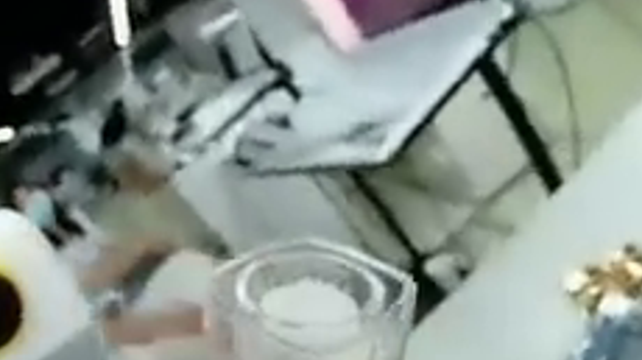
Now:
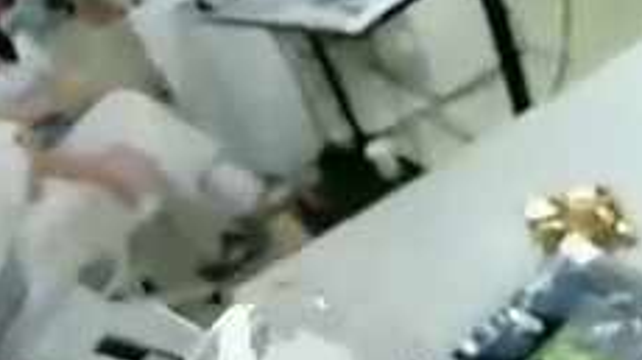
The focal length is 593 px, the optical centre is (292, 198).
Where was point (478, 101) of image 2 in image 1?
[517, 195]
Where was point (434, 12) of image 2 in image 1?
[457, 121]
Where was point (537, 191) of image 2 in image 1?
[572, 264]
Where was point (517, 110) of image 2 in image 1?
[550, 192]
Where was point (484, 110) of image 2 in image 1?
[522, 201]
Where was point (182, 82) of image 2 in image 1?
[237, 237]
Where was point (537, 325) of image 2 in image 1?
out of view
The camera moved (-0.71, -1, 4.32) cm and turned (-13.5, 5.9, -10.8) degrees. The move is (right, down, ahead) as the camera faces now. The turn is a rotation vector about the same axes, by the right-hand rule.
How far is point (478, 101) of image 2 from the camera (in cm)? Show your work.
Match in image 1: (517, 195)
Lens distortion: too large to triangulate
Estimated depth ~ 195.7 cm
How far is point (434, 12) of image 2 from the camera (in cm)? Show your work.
Match in image 1: (457, 121)
Lens distortion: too large to triangulate
Estimated depth ~ 190.8 cm
